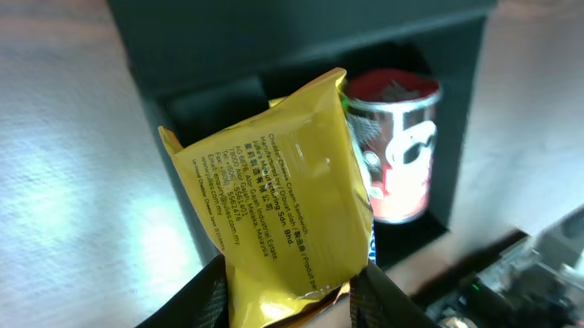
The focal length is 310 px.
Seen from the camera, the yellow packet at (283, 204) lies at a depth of 8.2 centimetres.
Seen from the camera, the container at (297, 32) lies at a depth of 13.4 centimetres.
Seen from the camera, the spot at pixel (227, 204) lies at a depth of 8.2 centimetres.
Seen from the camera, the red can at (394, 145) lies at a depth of 21.9 centimetres.
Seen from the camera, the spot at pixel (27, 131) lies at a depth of 15.8 centimetres.
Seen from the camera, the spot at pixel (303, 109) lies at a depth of 8.6 centimetres.
